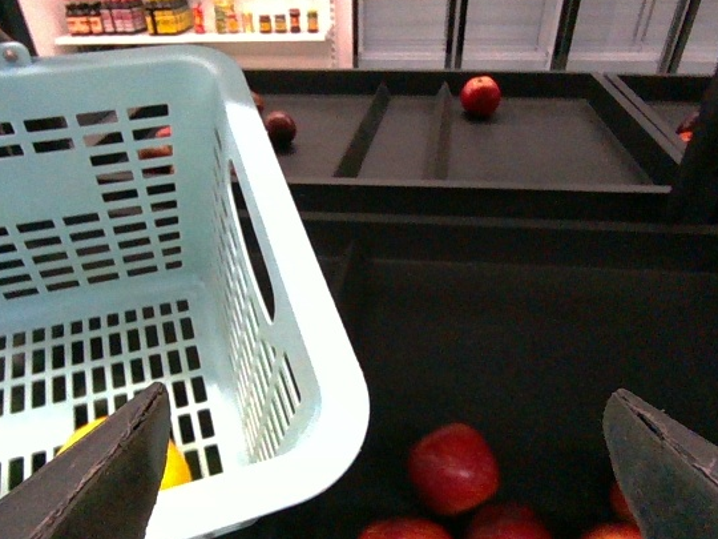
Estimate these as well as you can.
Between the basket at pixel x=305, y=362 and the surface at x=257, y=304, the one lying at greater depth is the surface at x=257, y=304.
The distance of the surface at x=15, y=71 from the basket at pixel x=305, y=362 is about 249 millimeters.
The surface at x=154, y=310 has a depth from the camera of 425 millimeters.
